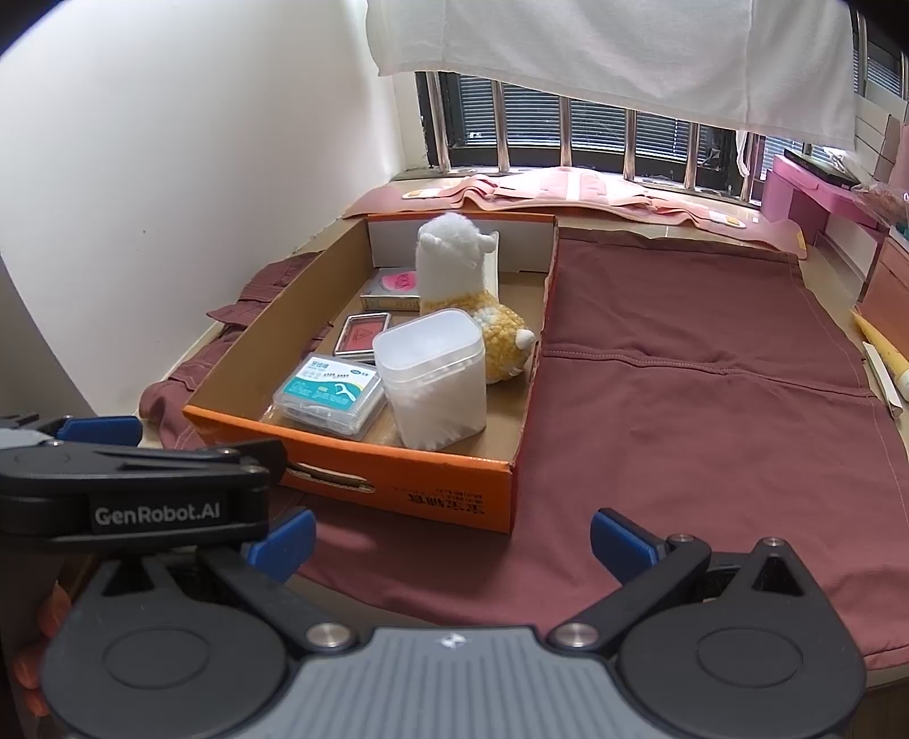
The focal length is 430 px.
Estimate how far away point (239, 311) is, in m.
0.461
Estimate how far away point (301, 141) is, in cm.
56.5
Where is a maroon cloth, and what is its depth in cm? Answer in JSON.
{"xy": [162, 401], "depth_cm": 33.7}
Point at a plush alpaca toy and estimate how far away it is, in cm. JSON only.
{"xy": [453, 247], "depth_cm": 29.6}
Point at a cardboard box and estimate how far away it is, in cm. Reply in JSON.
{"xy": [462, 483], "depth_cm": 21.3}
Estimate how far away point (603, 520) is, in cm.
12.3
